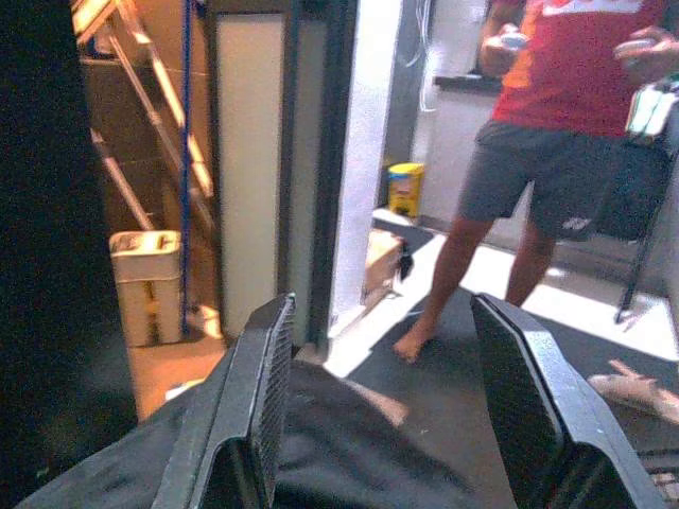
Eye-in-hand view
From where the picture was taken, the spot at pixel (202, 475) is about 6.1 cm away.
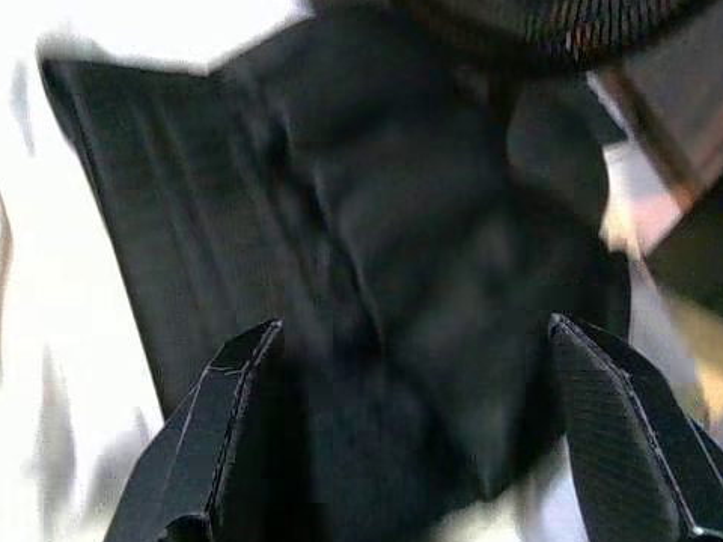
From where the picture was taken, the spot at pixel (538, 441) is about 11.3 cm away.
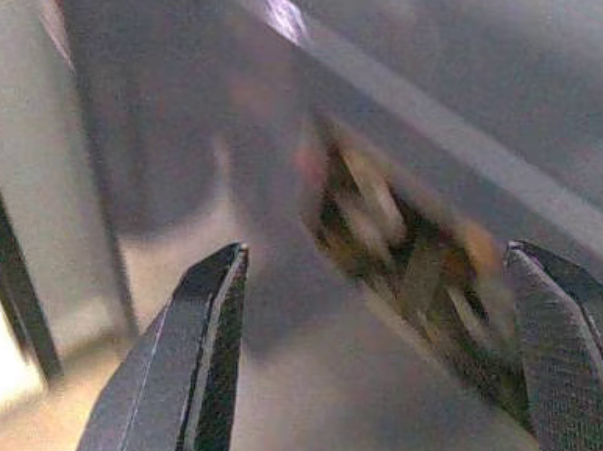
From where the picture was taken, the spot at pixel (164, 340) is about 8.3 cm away.
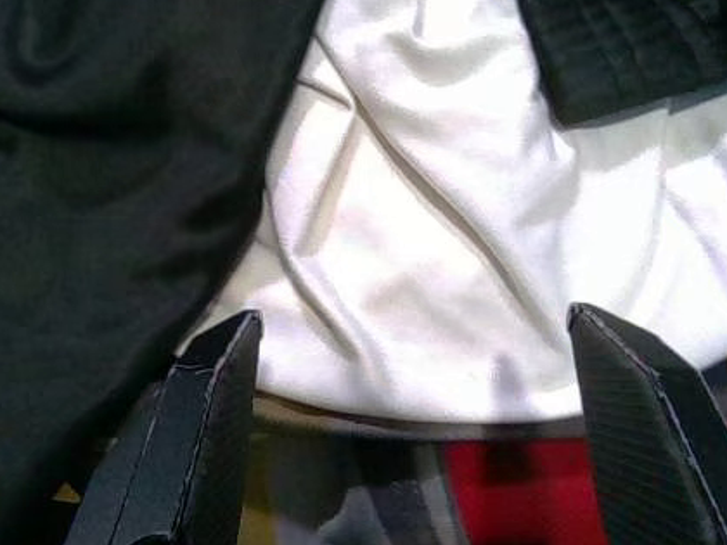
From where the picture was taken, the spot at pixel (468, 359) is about 16.0 cm away.
